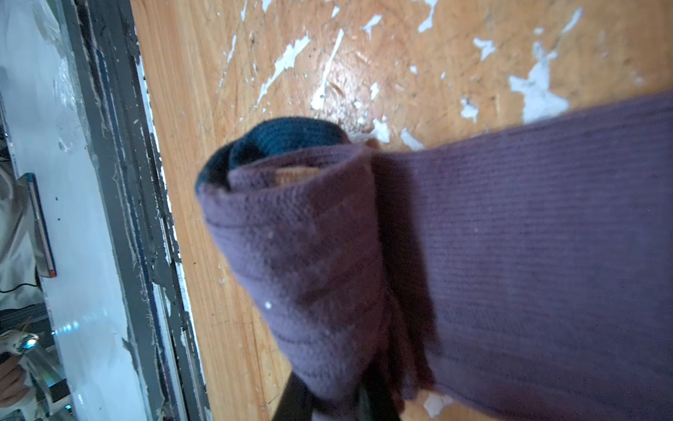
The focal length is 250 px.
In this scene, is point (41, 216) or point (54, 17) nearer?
point (54, 17)

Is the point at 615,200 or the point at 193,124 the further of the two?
the point at 193,124

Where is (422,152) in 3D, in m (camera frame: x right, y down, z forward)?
(0.028, -0.018, 0.081)

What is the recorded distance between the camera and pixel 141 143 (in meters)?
0.195

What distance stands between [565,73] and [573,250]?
0.142 feet

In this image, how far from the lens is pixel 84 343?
0.367 m

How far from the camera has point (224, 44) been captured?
0.421 ft

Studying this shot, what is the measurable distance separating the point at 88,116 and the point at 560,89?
34.1 cm

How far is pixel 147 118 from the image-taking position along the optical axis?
0.185 metres

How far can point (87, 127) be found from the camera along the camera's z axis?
0.777 ft

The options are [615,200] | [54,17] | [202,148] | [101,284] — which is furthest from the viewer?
[101,284]

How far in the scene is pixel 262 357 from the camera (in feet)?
0.491

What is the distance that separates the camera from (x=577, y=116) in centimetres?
6.2

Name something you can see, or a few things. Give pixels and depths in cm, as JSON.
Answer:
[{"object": "purple sock", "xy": [488, 242], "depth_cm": 7.4}]

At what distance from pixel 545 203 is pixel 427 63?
53 millimetres

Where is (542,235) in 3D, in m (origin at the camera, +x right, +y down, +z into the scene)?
(0.055, 0.006, 0.067)

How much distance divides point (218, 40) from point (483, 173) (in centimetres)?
14.1

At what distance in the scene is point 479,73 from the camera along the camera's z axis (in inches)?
2.95
